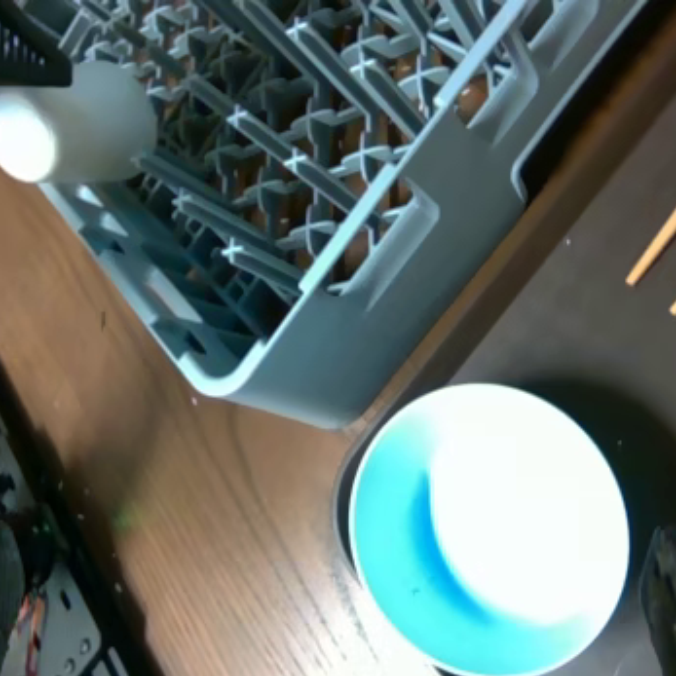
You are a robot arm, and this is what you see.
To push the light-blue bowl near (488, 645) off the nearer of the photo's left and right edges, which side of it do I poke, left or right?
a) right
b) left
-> b
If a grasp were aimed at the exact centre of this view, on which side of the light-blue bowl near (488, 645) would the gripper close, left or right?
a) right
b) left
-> b
